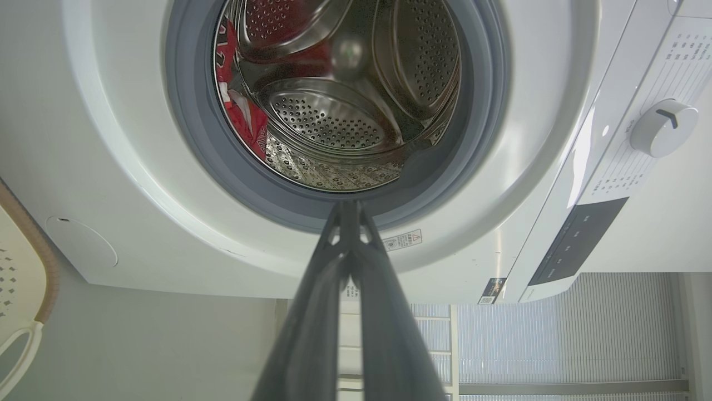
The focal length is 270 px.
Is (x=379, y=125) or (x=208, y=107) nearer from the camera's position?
(x=208, y=107)

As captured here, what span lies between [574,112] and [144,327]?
0.901 m

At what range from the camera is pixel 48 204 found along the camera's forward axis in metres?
0.365

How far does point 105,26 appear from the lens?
9.99 inches

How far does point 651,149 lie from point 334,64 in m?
0.555

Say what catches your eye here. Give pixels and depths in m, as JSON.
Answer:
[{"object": "red clothes", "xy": [244, 113], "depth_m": 0.518}]

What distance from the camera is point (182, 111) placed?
0.983ft

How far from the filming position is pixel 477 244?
36.1 cm

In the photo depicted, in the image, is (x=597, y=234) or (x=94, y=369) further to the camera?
(x=94, y=369)

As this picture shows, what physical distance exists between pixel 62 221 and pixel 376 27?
63.2cm

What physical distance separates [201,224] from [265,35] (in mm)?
447

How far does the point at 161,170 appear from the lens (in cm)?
34.3

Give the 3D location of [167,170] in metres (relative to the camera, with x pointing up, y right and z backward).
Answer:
(0.027, -0.234, -0.345)

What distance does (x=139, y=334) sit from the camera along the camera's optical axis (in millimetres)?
625

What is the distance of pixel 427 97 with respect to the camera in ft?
2.084

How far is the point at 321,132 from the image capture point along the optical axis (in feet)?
2.388

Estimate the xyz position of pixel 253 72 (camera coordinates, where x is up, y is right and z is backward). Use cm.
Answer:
(28.1, -23.5, -64.7)

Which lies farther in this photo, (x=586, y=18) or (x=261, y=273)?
(x=261, y=273)
